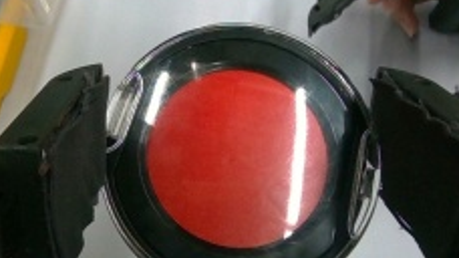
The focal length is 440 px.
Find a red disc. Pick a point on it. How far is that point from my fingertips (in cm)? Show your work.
Where the fingertips would meet: pixel (234, 112), depth: about 11.4 cm
Red disc: pixel (236, 148), depth: about 8.4 cm
Forward = object depth - fingertip depth = 8.4 - 11.4 = -3.0 cm
Right of the fingertips: about -0.2 cm
Down from the fingertips: about 0.5 cm
Distance = sqrt(forward^2 + right^2 + down^2) = sqrt((-3.0)^2 + (-0.2)^2 + 0.5^2) = 3.0 cm
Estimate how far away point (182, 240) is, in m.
0.08
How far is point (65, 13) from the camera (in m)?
0.36
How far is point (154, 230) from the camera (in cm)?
8.0
